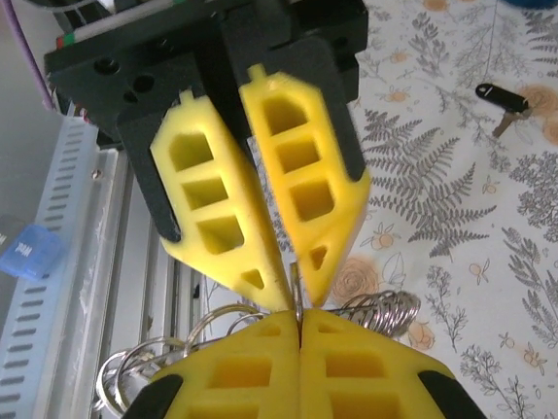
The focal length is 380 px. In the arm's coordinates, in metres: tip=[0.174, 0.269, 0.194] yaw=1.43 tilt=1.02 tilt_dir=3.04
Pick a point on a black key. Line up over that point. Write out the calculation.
Black key: at (501, 98)
Where the gripper would land: (318, 393)
Error right in the image: about 0.185 m
Error up in the image: about 0.238 m
Image right, in the arm's axes = (cos(yaw), sin(yaw)) = (cos(1.43), sin(1.43)) = (0.140, 0.990)
Image up, in the arm's axes = (-sin(yaw), cos(yaw)) = (-0.990, 0.140)
Move = error right * image right + error up * image up = 0.185 * (0.140, 0.990) + 0.238 * (-0.990, 0.140) = (-0.210, 0.216) m
Goal = tip + move = (0.174, 0.269) + (-0.210, 0.216) = (-0.036, 0.485) m
Distance to move = sqrt((-0.210)^2 + 0.216^2) = 0.301 m
Already lined up (within 0.02 m)? 0.301 >= 0.02, so no
